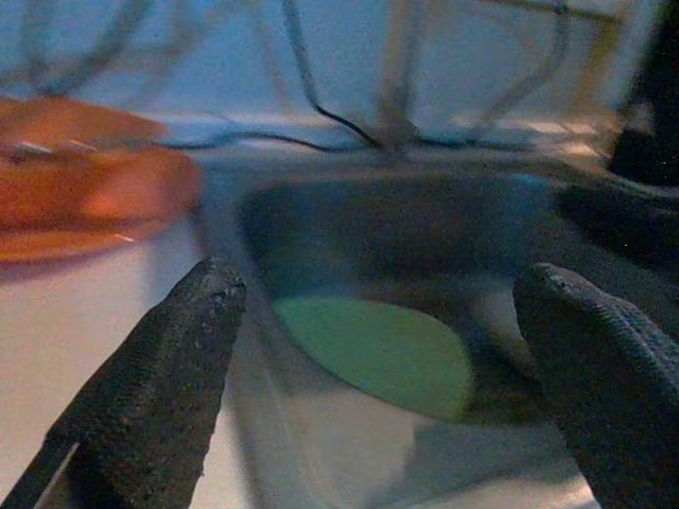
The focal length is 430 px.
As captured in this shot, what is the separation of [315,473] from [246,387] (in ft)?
0.172

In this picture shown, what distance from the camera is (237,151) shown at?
0.496 meters

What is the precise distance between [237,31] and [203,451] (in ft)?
1.542

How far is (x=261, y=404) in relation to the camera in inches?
7.49

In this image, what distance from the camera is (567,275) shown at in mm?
91

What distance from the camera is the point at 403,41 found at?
0.508m

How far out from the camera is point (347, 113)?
54.2 centimetres

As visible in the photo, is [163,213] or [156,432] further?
[163,213]

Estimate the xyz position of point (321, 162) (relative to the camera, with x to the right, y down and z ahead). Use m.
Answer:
(-0.024, -0.110, 0.501)

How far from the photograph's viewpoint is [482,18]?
54.1cm

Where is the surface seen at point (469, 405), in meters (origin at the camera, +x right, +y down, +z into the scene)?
(0.126, 0.147, 0.426)

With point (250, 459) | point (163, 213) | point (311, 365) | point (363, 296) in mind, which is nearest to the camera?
point (250, 459)

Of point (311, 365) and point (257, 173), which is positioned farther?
point (257, 173)

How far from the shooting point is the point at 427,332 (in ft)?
1.661

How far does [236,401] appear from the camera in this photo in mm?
190

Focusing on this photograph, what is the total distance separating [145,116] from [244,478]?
0.421 m

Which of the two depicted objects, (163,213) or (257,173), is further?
(257,173)

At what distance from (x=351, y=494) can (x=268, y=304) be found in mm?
125

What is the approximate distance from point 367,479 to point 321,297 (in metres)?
0.367

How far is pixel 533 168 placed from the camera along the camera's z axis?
58.1 cm

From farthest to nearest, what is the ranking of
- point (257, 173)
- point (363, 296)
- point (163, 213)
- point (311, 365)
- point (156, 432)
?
point (363, 296)
point (257, 173)
point (163, 213)
point (311, 365)
point (156, 432)

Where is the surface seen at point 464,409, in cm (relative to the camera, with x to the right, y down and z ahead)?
(11.9, 14.9, 41.9)

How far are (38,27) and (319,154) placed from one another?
0.294 meters
